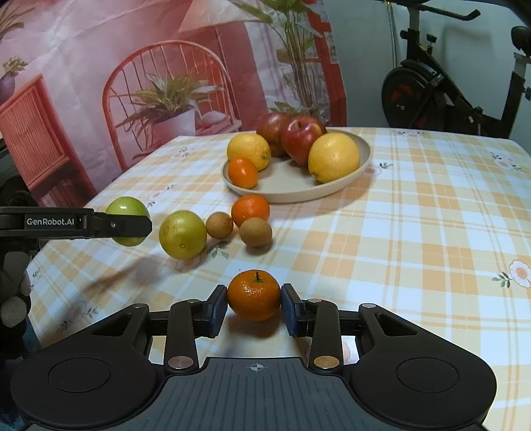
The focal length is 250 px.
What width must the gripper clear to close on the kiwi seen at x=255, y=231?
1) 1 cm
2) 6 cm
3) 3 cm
3) 3 cm

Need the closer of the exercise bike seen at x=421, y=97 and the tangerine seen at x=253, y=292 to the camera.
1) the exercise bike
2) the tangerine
2) the tangerine

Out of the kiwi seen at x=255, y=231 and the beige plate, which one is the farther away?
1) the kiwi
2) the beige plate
2) the beige plate

